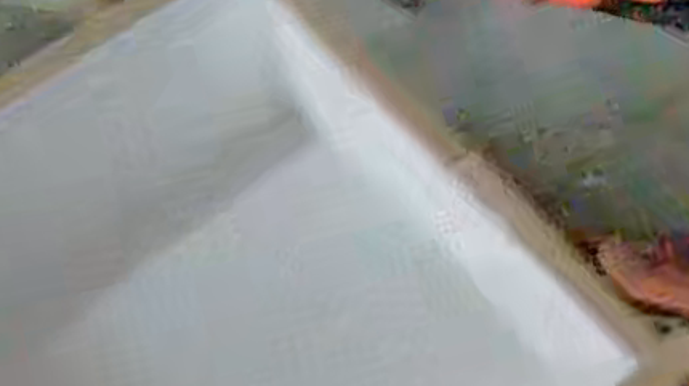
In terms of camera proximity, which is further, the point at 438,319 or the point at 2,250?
the point at 438,319

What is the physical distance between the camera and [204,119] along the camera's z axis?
24.23 inches

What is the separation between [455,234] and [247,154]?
5.29 inches

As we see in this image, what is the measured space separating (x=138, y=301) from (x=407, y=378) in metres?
0.162

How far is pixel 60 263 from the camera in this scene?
0.578 metres

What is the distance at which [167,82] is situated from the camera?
24.00 inches

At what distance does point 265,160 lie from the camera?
0.622 m

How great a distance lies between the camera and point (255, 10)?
619 millimetres

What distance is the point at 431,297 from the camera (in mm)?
622

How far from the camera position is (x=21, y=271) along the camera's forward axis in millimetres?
568

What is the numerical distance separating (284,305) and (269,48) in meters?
0.154

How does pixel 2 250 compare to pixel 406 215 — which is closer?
pixel 2 250

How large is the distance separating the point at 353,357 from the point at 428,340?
0.151 ft

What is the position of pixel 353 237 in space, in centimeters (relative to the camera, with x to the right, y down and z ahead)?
(0.6, 2.7, 62.5)

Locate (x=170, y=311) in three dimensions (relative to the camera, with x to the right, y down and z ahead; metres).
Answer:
(-0.098, 0.067, 0.598)

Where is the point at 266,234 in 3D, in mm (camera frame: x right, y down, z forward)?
(-46, 25, 618)

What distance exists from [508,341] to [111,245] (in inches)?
9.31

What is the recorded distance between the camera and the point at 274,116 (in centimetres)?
62.3

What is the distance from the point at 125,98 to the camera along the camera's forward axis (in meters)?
0.601

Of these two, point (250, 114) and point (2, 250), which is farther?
point (250, 114)

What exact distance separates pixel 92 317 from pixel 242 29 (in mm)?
187
